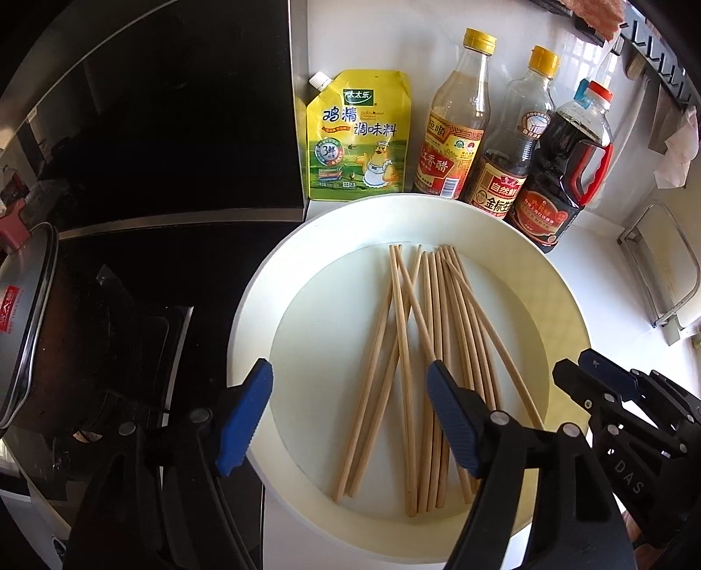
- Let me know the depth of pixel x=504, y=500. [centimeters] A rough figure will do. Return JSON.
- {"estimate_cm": 4}
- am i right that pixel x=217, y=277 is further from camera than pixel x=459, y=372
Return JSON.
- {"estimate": true}
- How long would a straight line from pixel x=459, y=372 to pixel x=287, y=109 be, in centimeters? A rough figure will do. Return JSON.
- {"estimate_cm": 29}
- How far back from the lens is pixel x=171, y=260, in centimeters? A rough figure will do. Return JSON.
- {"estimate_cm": 29}
